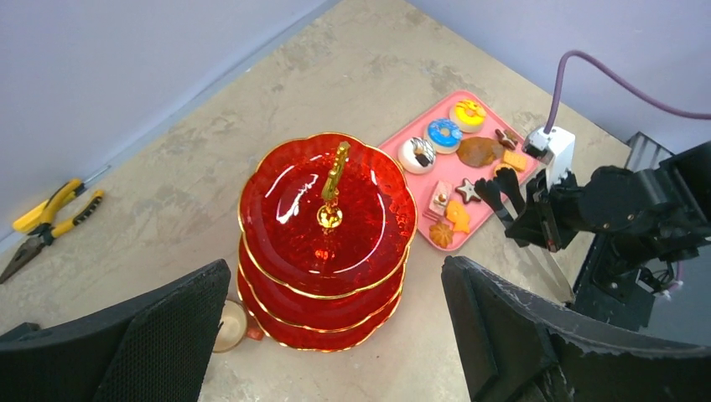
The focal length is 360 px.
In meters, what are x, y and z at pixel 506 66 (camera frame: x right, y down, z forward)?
(0.327, -0.309, 0.801)

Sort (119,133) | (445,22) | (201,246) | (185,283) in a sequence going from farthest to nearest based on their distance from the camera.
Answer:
(445,22), (119,133), (201,246), (185,283)

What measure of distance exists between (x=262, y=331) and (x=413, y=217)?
26.3 cm

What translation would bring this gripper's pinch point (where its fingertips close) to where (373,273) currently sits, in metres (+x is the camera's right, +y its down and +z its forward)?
(0.019, 0.034, 0.163)

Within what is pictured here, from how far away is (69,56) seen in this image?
0.443 m

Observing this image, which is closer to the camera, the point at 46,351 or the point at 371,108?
the point at 46,351

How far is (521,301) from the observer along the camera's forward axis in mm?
97

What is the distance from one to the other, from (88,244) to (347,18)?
646mm

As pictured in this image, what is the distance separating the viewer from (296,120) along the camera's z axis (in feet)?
2.132

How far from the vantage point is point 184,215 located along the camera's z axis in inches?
21.49

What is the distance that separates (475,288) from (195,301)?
93mm

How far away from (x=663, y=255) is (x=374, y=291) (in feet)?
1.557

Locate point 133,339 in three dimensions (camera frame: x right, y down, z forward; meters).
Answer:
(-0.055, 0.032, 0.086)

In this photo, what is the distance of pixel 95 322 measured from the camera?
83 millimetres

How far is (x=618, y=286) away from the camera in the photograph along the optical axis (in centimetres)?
60.7

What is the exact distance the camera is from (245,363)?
479 mm

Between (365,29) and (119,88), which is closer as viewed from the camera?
(119,88)

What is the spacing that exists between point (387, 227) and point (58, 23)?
447 millimetres

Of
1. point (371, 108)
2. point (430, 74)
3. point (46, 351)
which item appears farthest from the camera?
point (430, 74)

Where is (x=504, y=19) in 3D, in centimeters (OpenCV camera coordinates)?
(30.9, -39.8, 76.9)

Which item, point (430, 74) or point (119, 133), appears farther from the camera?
point (430, 74)

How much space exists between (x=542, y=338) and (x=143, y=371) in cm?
9.6

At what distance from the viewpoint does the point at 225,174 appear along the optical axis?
1.919ft

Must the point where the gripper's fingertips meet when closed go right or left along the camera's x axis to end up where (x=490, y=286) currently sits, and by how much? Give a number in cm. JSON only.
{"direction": "right", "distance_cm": 4.8}

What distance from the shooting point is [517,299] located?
97mm

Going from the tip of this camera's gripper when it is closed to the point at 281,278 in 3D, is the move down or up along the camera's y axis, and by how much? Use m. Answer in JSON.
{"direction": "down", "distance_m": 0.035}

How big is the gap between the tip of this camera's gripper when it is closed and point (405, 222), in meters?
0.192
